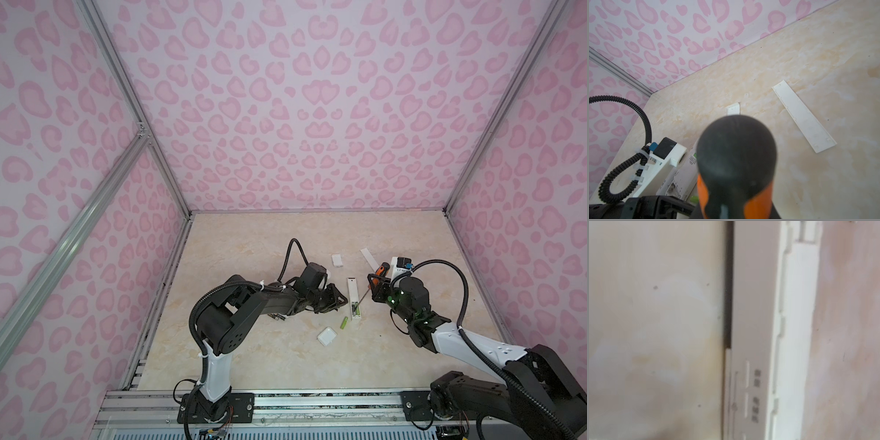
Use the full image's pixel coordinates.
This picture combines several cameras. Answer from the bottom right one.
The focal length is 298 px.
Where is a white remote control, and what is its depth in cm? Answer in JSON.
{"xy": [757, 340], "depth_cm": 10.2}
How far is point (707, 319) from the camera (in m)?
0.10
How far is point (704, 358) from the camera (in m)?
0.11
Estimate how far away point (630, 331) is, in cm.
8.1
